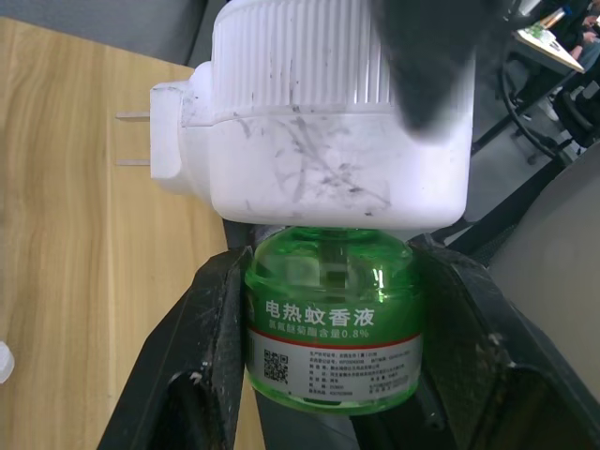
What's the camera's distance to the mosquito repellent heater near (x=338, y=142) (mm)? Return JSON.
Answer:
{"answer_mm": 64}
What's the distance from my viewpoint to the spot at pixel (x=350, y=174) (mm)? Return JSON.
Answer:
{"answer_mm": 65}
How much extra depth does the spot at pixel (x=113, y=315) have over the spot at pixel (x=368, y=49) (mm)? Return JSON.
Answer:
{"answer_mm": 212}
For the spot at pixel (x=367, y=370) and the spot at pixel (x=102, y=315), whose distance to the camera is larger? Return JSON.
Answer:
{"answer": "spot at pixel (x=102, y=315)"}
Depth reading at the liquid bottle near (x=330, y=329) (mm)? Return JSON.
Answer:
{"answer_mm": 69}
